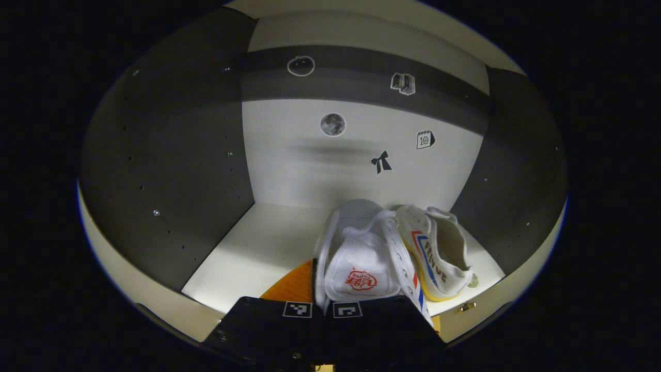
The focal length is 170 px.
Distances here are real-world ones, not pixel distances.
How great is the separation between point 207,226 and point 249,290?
0.358 ft

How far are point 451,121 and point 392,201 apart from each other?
23.1cm

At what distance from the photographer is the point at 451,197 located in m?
0.328

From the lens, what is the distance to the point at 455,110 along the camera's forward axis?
20.4cm

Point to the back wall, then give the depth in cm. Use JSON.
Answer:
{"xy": [309, 155], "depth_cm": 27.9}

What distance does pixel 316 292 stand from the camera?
8.2 centimetres

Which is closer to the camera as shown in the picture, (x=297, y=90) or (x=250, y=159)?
(x=297, y=90)

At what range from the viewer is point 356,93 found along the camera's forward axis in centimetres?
20.6

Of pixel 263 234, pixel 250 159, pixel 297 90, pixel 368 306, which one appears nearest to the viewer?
pixel 368 306

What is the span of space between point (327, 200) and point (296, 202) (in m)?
0.066

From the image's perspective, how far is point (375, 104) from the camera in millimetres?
217

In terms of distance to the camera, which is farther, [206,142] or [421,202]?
[421,202]

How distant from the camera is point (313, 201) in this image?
1.123 ft

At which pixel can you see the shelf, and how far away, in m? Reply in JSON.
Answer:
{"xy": [258, 248], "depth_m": 0.211}

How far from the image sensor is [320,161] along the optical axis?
287mm

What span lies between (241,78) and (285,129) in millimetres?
131

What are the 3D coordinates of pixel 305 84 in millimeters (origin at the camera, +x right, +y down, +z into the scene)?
(-35, -170, 195)

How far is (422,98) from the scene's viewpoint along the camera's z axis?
7.94 inches

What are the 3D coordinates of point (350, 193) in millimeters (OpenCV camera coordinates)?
(43, 13, 330)
